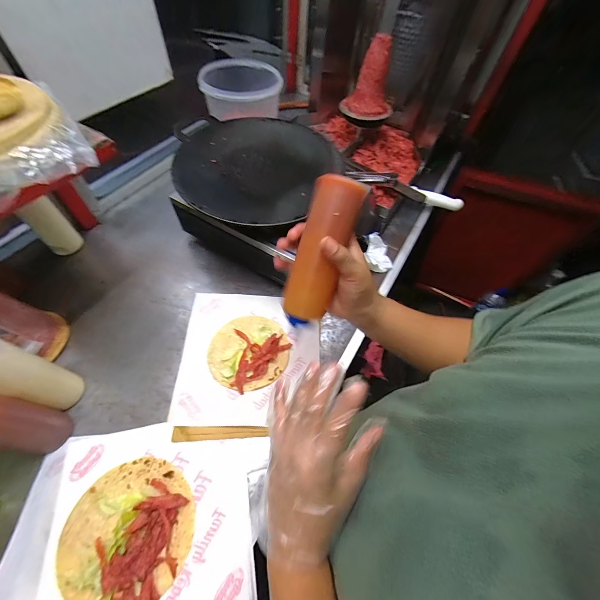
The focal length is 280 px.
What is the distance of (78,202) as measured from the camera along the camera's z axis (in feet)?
2.10

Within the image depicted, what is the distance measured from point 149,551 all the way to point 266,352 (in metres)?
0.30

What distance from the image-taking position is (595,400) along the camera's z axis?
0.573 feet

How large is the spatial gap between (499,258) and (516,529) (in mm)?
1422

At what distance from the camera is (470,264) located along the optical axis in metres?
1.35

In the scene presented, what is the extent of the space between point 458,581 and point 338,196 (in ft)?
1.06

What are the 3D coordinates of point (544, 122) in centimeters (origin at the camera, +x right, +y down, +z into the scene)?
(74.3, -53.9, 85.8)

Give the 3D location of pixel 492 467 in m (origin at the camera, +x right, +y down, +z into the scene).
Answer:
(0.137, 0.119, 0.201)

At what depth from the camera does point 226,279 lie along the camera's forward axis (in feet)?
2.02

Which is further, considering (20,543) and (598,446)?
(20,543)

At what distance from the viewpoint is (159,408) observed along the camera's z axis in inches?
18.49

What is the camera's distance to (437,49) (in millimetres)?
772

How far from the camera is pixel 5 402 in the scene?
35.4cm

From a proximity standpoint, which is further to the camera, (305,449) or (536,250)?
(536,250)

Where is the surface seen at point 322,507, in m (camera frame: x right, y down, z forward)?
(0.020, 0.186, 0.253)

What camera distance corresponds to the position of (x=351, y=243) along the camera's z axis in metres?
0.37

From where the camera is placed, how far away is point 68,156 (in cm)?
34.0

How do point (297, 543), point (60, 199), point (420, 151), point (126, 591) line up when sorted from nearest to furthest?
point (297, 543) < point (126, 591) < point (60, 199) < point (420, 151)

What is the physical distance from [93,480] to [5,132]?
18.00 inches

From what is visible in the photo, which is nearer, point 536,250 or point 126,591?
point 126,591

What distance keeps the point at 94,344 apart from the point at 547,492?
2.104 ft

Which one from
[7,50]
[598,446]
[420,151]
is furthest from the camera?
[420,151]

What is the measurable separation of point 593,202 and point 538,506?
1.32 m
